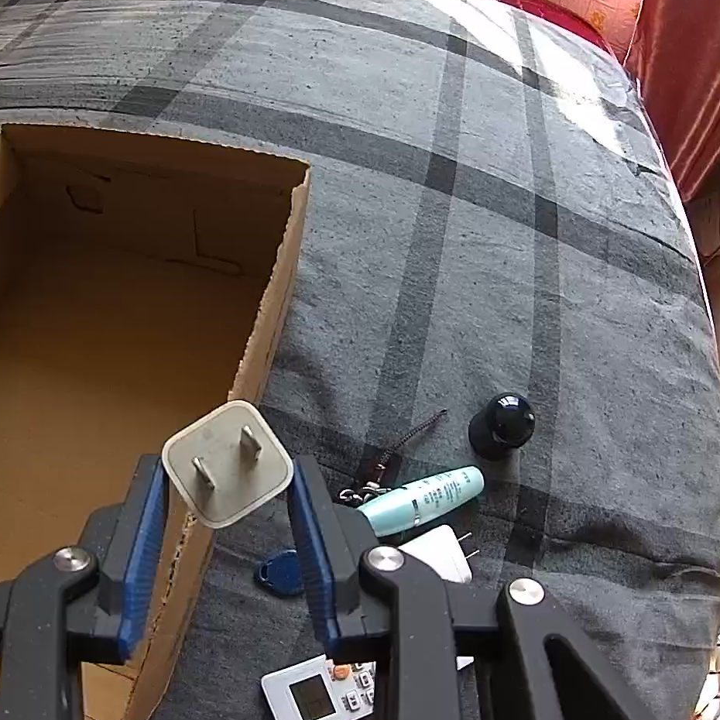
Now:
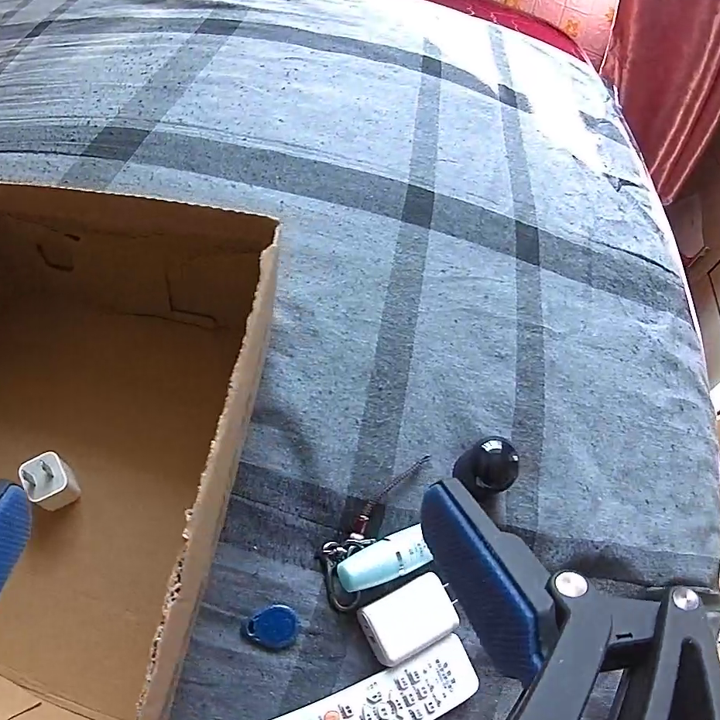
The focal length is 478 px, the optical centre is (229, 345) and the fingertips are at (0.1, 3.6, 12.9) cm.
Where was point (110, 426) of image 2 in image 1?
[131, 365]
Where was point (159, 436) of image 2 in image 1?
[179, 375]
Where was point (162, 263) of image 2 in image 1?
[191, 208]
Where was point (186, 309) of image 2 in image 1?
[211, 254]
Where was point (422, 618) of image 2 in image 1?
[437, 570]
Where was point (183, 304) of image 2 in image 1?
[208, 249]
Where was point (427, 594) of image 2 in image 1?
[442, 546]
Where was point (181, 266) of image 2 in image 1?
[209, 211]
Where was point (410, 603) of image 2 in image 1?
[426, 553]
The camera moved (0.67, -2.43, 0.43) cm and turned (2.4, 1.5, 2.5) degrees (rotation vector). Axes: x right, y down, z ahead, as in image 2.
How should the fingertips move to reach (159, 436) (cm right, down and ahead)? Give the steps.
Match in image 1: (179, 375)
Lens distortion: small
With the camera's turn undone = (179, 375) rotated by (-2.4, -1.5, -2.5) degrees = (168, 398)
Parallax in y = 398 - 436 = -38 px
Pixels from centre = 398 - 345 = 53 px
Depth = (focal length * move down - pixels from centre * move ahead) / parallax = (478 * (-2.43) - 53 * 0.43) / (-38) = (-1161.54 - 22.79) / (-38) = -1184.33 / (-38) = 31.2 cm
Right of the camera: about -4.7 cm
Down from the camera: about 6.0 cm
From the fingertips = (right, down, depth) - fingertips = (-4.7, 6.0, 31.2) - (0.1, 3.6, 12.9) = (-4.8, 2.4, 18.3) cm
Between the fingers? no
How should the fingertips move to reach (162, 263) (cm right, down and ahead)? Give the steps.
Match in image 1: (191, 208)
Lens distortion: too large to triangulate
Depth: about 30.0 cm
Right of the camera = (x - centre x) * depth / focal length = (162 - 229) * 30.0 / 478 = -4.2 cm
Down from the camera = (y - centre y) * depth / focal length = (263 - 345) * 30.0 / 478 = -5.1 cm
From the fingertips = (right, down, depth) - fingertips = (-4.2, -5.1, 30.0) - (0.1, 3.6, 12.9) = (-4.3, -8.7, 17.1) cm
Between the fingers? no
